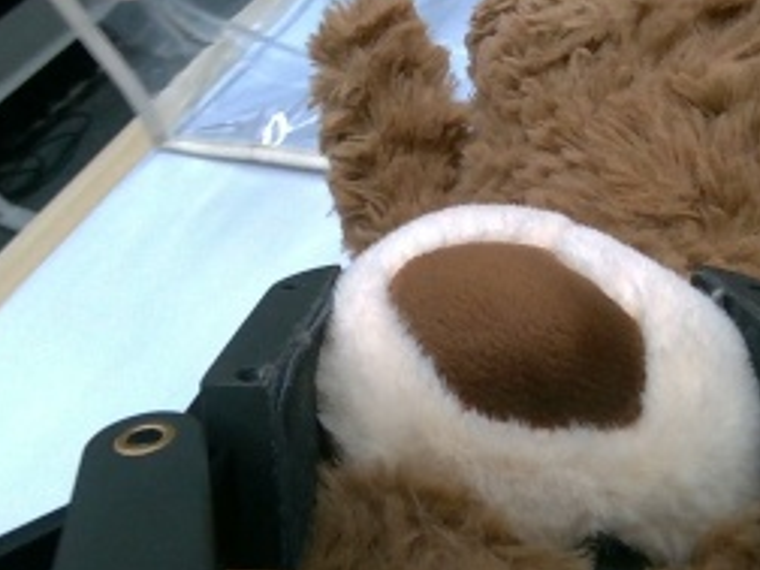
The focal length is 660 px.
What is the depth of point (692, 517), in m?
0.075
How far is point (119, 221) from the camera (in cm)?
39.6
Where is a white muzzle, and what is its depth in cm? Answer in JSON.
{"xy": [520, 360], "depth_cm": 7.9}
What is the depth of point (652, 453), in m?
0.076
